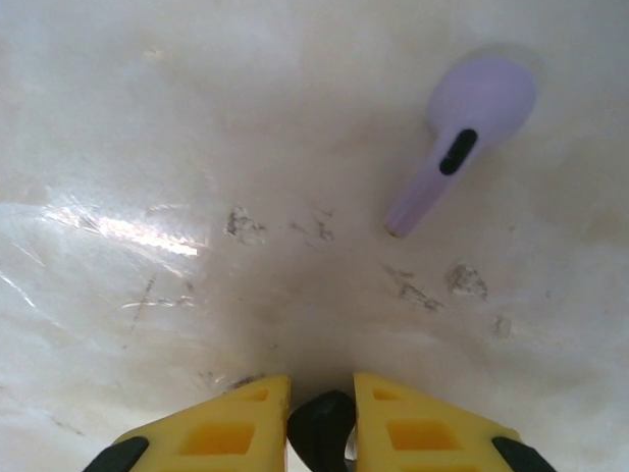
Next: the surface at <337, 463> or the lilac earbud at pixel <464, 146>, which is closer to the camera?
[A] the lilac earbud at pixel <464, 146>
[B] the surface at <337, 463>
[A] the lilac earbud at pixel <464, 146>
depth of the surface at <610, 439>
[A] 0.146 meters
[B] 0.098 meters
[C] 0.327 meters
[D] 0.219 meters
[B] 0.098 meters
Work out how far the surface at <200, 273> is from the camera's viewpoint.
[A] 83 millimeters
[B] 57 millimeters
[A] 83 millimeters
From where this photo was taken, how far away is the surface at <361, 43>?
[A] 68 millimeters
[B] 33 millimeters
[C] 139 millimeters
[A] 68 millimeters
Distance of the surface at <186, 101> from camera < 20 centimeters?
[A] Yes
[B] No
[A] Yes
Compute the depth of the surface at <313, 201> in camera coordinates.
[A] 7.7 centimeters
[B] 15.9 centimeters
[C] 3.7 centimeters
[A] 7.7 centimeters
